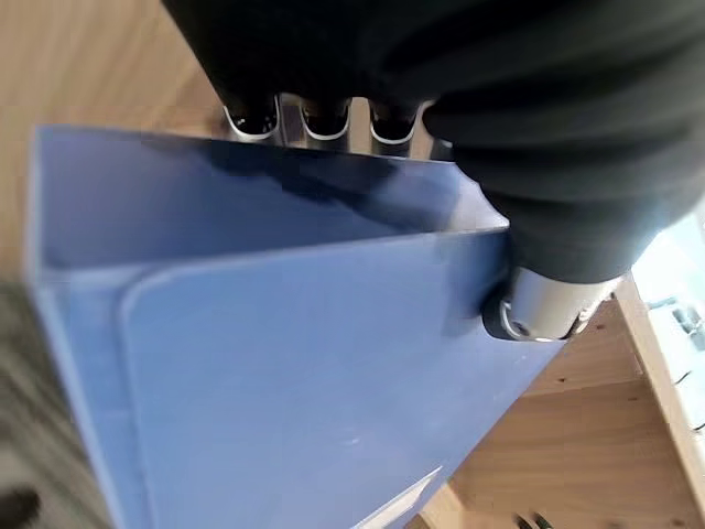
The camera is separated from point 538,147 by 6.2 centimetres.
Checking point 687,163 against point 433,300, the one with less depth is point 687,163.
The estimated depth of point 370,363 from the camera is 9.7 centimetres.
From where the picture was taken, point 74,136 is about 7.4 centimetres away.
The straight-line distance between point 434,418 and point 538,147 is 11.9 centimetres.
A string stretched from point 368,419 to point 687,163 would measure 10.2 centimetres.
